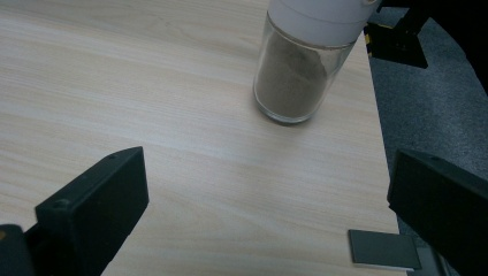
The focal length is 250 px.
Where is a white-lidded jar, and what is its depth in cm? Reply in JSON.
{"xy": [312, 27], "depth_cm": 13.0}
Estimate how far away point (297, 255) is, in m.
0.144
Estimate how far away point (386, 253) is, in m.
0.149
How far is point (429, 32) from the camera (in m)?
1.270
